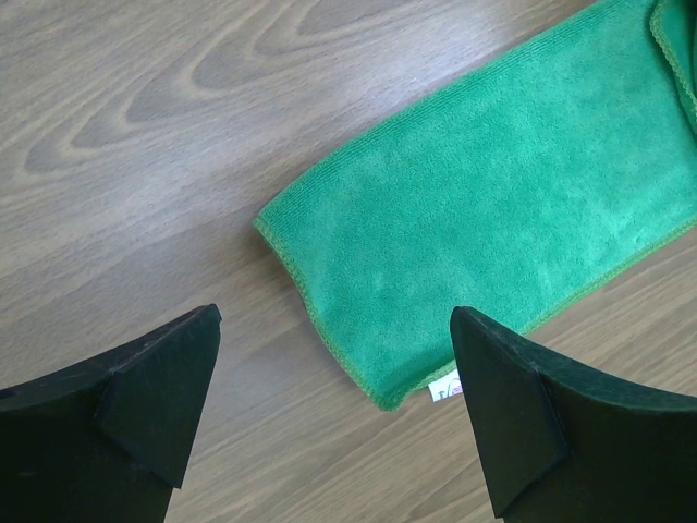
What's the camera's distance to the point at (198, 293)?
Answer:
221 mm.
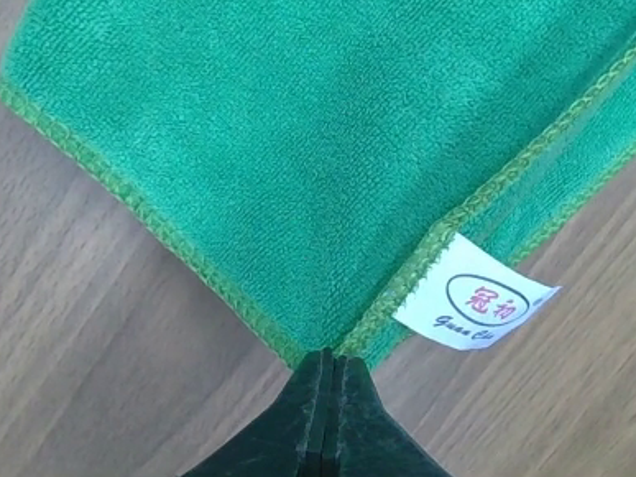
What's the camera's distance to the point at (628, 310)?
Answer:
205 mm.
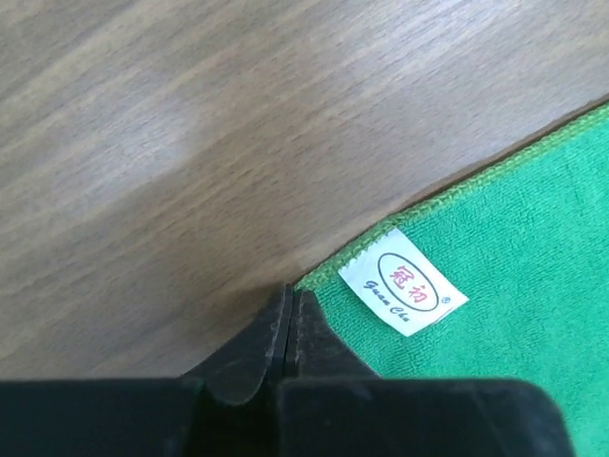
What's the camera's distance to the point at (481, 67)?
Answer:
143 mm.
